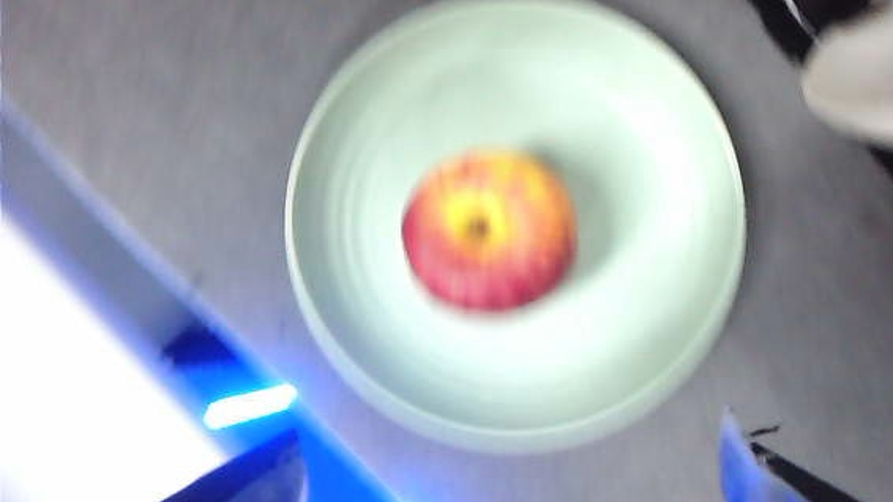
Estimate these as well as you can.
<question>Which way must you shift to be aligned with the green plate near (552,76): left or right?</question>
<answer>right</answer>
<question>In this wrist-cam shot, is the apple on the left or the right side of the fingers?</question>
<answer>left</answer>
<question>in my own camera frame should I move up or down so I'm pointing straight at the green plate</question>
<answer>up</answer>
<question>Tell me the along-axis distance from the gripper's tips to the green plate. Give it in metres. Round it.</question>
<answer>0.22 m</answer>
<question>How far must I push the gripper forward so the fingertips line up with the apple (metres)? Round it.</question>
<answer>0.15 m</answer>
